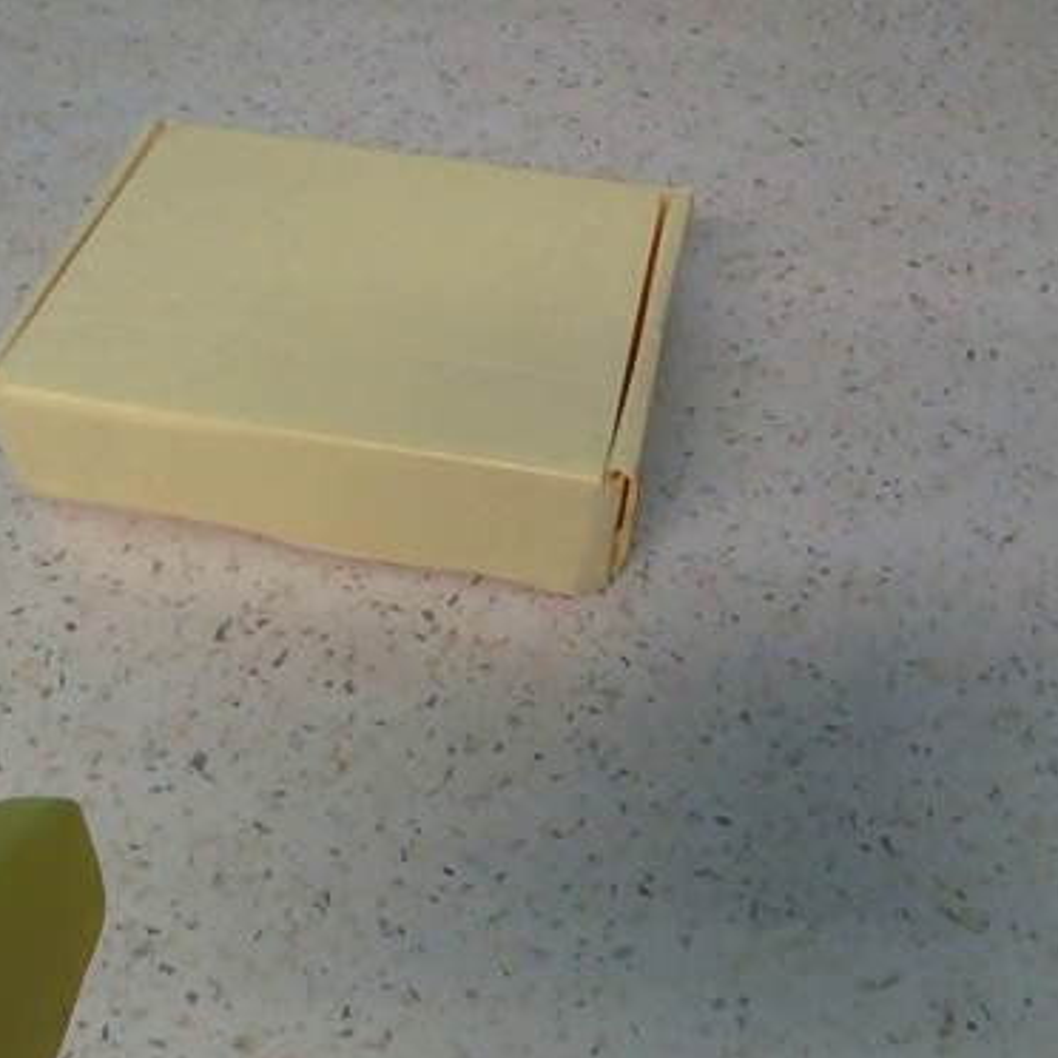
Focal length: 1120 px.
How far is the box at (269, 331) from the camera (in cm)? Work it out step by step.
Actual span: about 14.9 cm
Edge pixels: (36, 292), (650, 396)
Span in pixels = sqrt((650 - 36)^2 + (396 - 292)^2) = 623 px
Distance = focal length * actual span / span in pixels = 1120 * 14.9 / 623 = 26.8 cm
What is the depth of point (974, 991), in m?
0.220
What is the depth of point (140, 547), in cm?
27.1
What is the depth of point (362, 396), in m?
0.249
